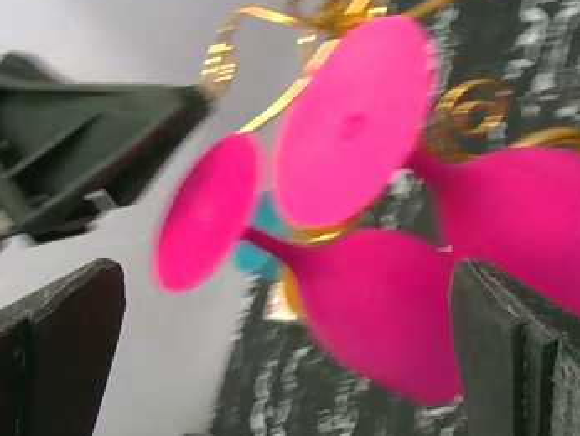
[request] How far into the scene is point <579, 435>, counting from the camera?
[reply] 8.0 centimetres
[request] please estimate depth for point <213, 341>
[reply] 93.0 centimetres
[request] Does point <150, 208> appear deeper in the image than point <362, 98>? (Y/N)
[reply] Y
[request] Is point <27, 376> further back in the scene than point <24, 20>? (Y/N)
[reply] N
[request] Estimate the camera's range to point <381, 260>.
[reply] 25.0 centimetres
[request] How far apart are point <24, 20> and point <213, 341> in real space, point to point?
[reply] 47.8 centimetres
